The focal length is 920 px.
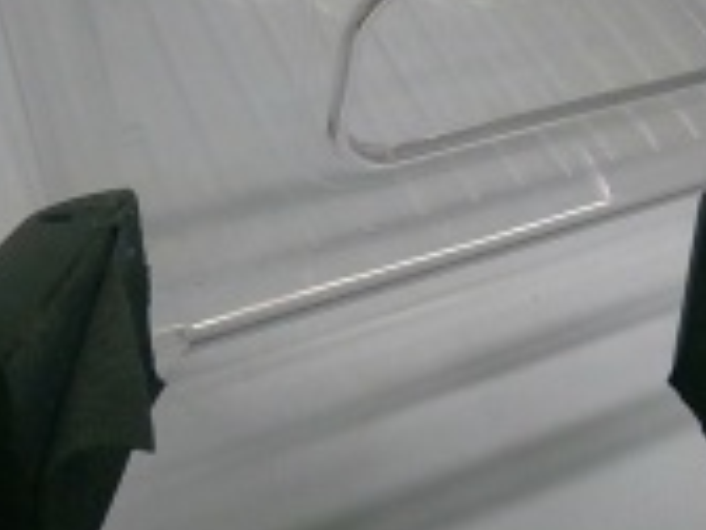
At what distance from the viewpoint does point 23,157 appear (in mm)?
163

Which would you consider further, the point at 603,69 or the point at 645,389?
the point at 603,69

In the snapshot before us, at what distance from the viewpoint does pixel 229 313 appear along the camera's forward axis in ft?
0.497

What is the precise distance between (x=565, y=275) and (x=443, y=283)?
23 mm

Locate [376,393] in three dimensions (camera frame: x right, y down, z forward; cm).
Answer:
(0.4, 2.1, 14.8)

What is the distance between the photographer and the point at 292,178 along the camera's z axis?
6.65 inches

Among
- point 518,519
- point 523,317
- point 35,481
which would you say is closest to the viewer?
point 35,481

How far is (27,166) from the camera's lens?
6.40 inches

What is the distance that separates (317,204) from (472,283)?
1.24 inches

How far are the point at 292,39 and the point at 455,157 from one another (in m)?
0.042

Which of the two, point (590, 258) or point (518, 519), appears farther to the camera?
point (590, 258)

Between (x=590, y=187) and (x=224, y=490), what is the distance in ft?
0.301

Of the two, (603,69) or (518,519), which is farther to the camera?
(603,69)

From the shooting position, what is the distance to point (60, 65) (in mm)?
176

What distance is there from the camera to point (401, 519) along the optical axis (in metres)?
0.137

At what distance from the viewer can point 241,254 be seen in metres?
0.158

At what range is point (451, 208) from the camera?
0.170 m

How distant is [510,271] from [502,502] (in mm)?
44

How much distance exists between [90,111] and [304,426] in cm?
7.3

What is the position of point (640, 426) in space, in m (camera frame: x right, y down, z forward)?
(0.049, 0.027, 0.152)

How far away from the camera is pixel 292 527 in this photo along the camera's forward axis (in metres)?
0.134

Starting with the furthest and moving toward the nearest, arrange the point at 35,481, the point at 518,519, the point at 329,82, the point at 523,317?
the point at 329,82 > the point at 523,317 > the point at 518,519 > the point at 35,481

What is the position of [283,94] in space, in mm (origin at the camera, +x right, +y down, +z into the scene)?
(-13, -33, 180)
